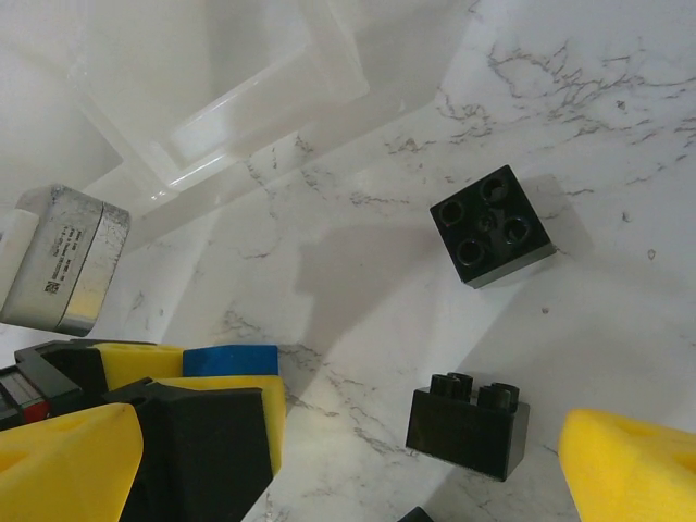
In this photo, of the spot at column 479, row 498 and the labelled metal block seen at column 65, row 262, the more distant one is the spot at column 479, row 498.
Comparing the spot at column 334, row 284 with the spot at column 567, row 117, the nearer to the camera is the spot at column 567, row 117.
In camera coordinates, the spot at column 554, row 220 has a depth of 15 centimetres.
Compared with the spot at column 637, row 315, the spot at column 430, row 320 is farther from the lens by 4 centimetres.
A string stretched from the spot at column 479, row 498 to the labelled metal block seen at column 65, row 262 would measure 16 centimetres.
The spot at column 583, row 148 lies at roughly 15 centimetres from the camera.
The spot at column 334, row 284 lies at a distance from the black four-stud brick seen at column 495, row 227 of about 8 centimetres.
